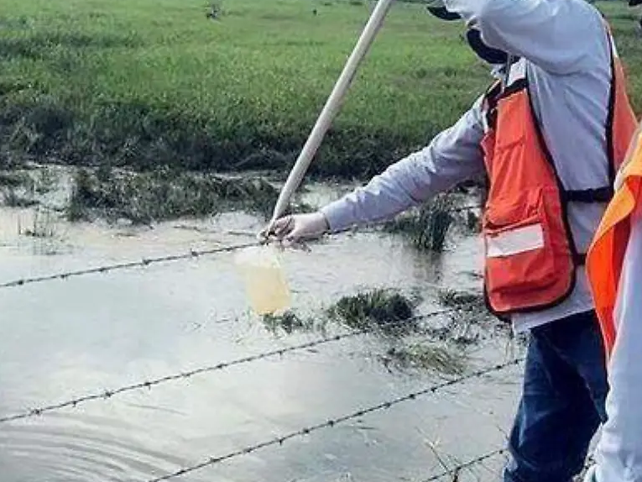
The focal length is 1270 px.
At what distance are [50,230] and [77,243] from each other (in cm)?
49

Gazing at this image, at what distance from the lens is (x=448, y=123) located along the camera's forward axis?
53.7ft

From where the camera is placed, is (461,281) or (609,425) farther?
(461,281)

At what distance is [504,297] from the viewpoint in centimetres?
336

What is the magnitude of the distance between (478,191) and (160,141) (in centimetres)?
365

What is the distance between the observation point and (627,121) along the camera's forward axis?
131 inches

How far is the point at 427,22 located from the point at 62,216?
88.1 ft

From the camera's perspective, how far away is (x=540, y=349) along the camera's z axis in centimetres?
360

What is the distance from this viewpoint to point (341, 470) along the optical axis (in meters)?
6.56

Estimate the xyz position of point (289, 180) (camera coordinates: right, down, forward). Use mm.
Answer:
(-95, -175, 3723)

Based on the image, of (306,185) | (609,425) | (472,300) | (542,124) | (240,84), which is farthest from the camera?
(240,84)

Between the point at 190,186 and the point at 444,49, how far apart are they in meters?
15.3

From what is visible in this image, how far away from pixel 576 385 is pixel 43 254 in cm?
731

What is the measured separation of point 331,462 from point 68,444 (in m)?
1.39

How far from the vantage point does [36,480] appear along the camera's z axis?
6.09 metres

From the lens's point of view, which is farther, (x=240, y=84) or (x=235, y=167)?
(x=240, y=84)

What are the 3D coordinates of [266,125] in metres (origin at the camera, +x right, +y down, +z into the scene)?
(-0.66, -1.38, 15.19)

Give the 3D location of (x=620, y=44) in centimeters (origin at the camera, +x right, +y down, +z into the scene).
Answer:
(628, -415, 2797)

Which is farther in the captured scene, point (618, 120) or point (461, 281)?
point (461, 281)

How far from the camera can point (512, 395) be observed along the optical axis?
25.9 feet

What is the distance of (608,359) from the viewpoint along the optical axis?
7.05ft

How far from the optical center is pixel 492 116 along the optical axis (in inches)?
139

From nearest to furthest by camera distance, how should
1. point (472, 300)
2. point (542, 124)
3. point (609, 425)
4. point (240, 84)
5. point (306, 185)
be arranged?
point (609, 425), point (542, 124), point (472, 300), point (306, 185), point (240, 84)
